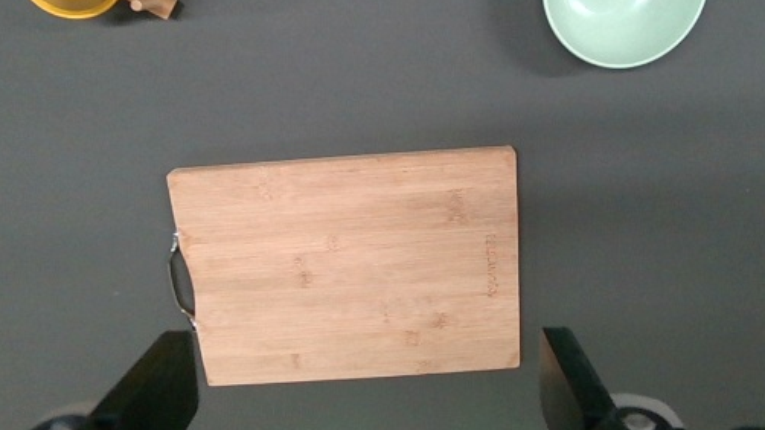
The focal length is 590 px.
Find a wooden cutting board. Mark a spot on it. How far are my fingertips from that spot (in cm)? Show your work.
Where the fingertips would meet: pixel (369, 367), depth ≈ 16.4 cm
Wooden cutting board: pixel (366, 266), depth ≈ 58.2 cm
Ahead = object depth − fingertip depth = 58.2 − 16.4 = 41.8 cm
Right of the fingertips ≈ -2.9 cm
Down from the fingertips ≈ 5.8 cm
Total distance = √(ahead² + right² + down²) = √(41.8² + (-2.9)² + 5.8²) = 42.3 cm
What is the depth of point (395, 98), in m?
0.551
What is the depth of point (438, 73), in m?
0.545
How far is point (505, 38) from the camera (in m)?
0.537
